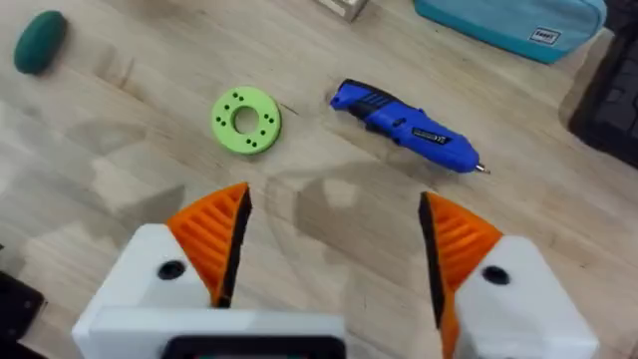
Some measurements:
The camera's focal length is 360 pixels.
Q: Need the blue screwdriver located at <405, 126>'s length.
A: It comes to about 0.200 metres.
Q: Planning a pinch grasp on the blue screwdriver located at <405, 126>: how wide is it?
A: I'd say 0.052 metres.
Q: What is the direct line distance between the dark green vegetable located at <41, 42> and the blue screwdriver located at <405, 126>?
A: Approximately 0.475 metres.
